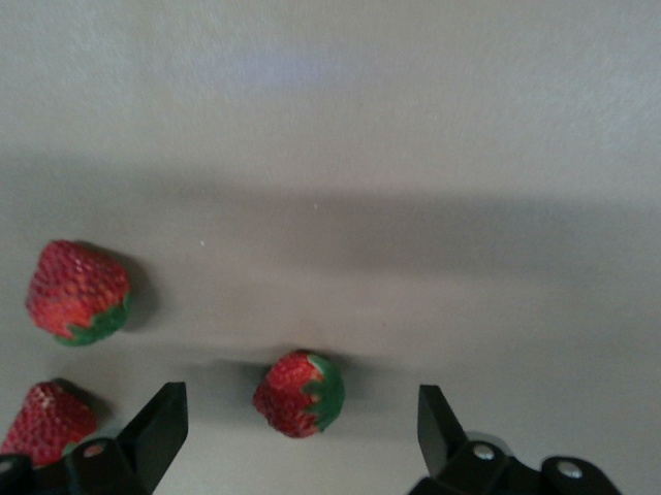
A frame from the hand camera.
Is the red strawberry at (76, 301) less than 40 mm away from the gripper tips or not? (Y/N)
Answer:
N
